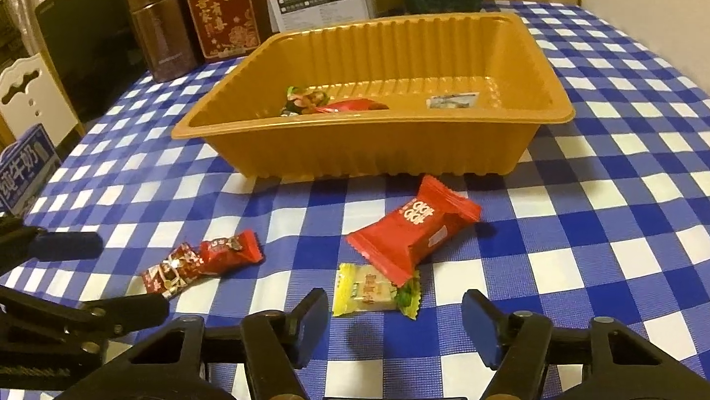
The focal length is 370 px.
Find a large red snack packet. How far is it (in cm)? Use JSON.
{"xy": [410, 232], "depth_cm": 19.4}
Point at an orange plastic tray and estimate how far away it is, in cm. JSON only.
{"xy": [399, 63], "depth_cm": 37.3}
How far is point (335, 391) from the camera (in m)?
0.159
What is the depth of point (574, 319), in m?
0.169
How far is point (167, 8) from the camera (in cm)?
44.6
